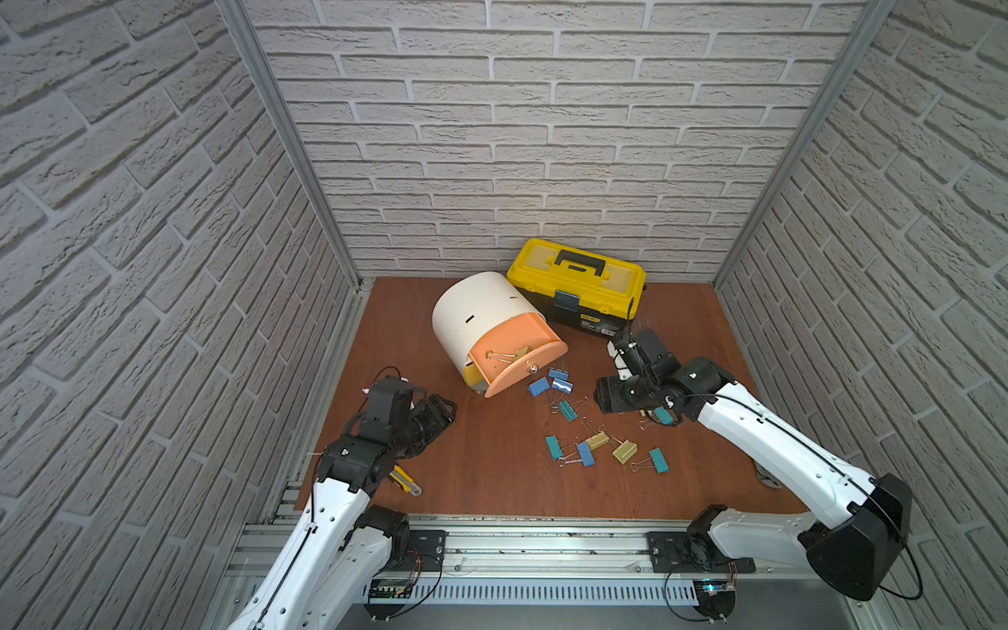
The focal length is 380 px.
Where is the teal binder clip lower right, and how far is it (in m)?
(655, 459), 0.870 m
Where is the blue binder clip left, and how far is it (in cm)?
(541, 385), 98.2 cm
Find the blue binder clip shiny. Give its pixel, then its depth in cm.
(564, 386), 98.0 cm
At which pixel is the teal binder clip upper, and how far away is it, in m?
(567, 410), 0.942 m
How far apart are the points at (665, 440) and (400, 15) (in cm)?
106.2
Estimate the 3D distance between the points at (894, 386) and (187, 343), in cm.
122.4
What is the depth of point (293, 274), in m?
0.93
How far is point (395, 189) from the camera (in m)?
1.02
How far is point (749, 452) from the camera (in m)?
0.49
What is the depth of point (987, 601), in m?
0.55
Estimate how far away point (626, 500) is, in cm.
82.2
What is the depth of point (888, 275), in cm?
68.7
